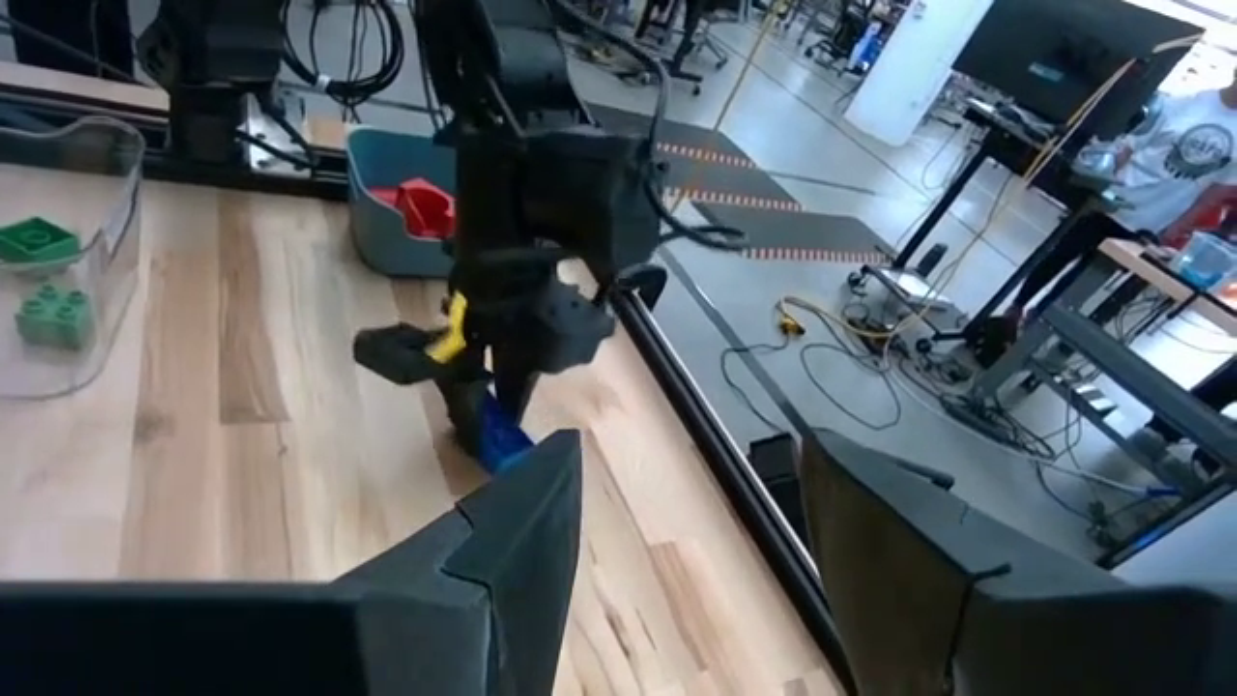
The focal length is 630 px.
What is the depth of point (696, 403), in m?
0.585
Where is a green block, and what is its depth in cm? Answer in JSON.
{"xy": [53, 318], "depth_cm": 35.3}
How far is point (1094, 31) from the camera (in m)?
2.505
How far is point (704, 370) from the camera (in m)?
2.337
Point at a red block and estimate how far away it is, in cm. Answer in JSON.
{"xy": [422, 202], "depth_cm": 58.7}
